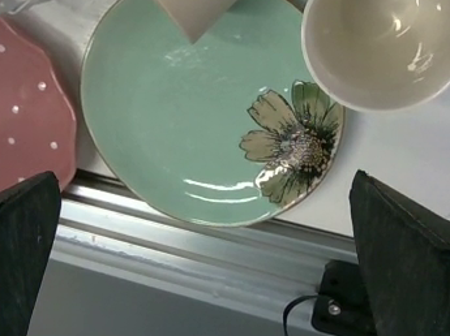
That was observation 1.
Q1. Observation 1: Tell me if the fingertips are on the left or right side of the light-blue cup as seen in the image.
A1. Left.

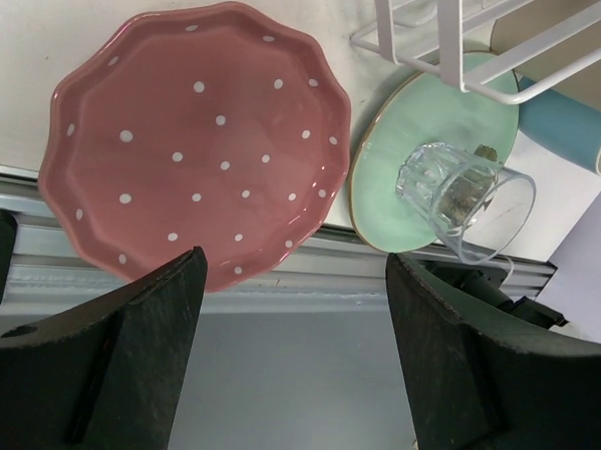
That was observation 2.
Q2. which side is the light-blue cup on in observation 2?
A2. Right.

